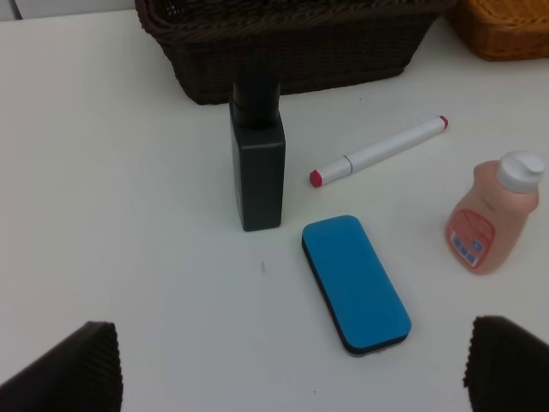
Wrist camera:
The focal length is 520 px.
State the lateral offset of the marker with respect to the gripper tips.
Around 5.1 inches to the right.
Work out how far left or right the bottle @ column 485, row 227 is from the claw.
Should be 6.2 inches to the right.
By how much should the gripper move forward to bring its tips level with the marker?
16.3 inches more.
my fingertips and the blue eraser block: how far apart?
Looks like 11.3 inches.
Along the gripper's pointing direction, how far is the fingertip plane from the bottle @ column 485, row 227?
The bottle @ column 485, row 227 is 10.5 inches ahead.
